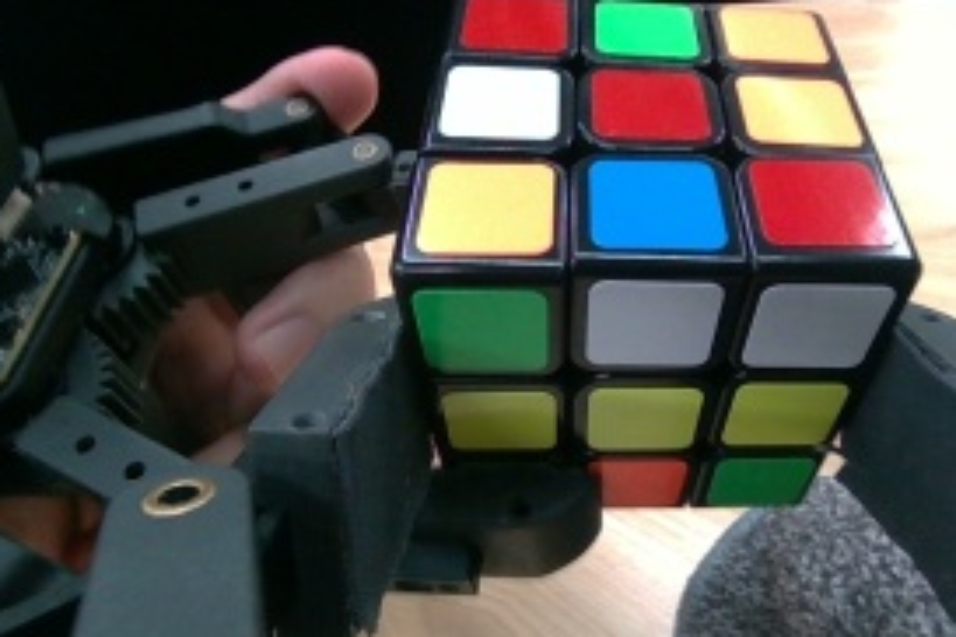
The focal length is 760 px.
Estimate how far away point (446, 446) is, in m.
0.10
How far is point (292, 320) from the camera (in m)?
0.15
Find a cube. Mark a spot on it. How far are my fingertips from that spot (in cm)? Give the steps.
Where the fingertips would meet: pixel (636, 345), depth: about 11.2 cm
Cube: pixel (649, 232), depth: about 7.7 cm
Ahead = object depth - fingertip depth = 7.7 - 11.2 = -3.5 cm
Right of the fingertips: about -0.1 cm
Down from the fingertips: about -1.3 cm
Straight-line distance = sqrt(ahead^2 + right^2 + down^2) = sqrt((-3.5)^2 + (-0.1)^2 + (-1.3)^2) = 3.7 cm
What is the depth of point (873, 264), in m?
0.08
